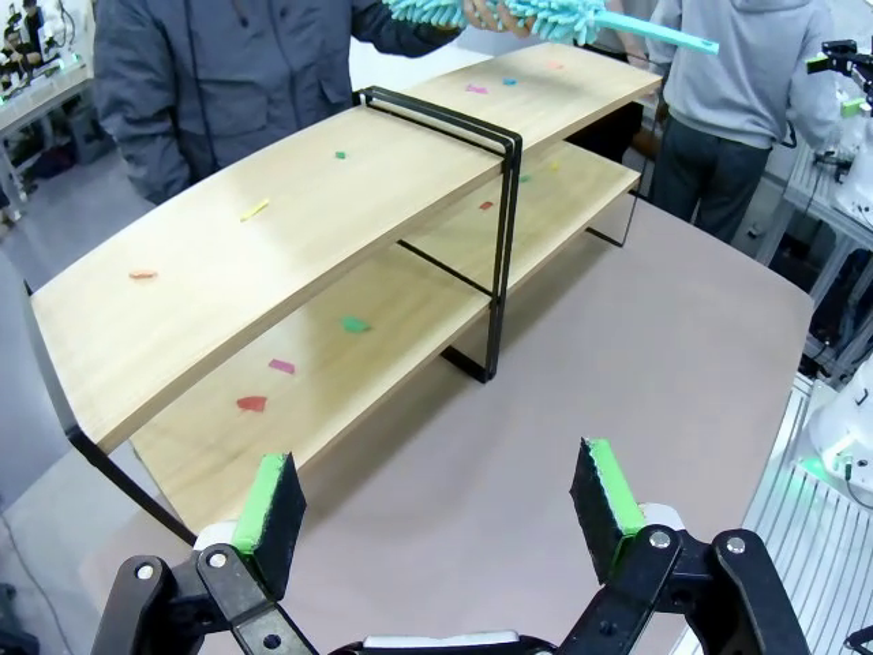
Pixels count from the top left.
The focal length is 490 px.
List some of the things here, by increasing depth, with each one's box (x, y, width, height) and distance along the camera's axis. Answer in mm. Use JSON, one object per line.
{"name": "red paper scrap", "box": [236, 396, 31, 16], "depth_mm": 467}
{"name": "green paper scrap", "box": [341, 317, 30, 16], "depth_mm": 537}

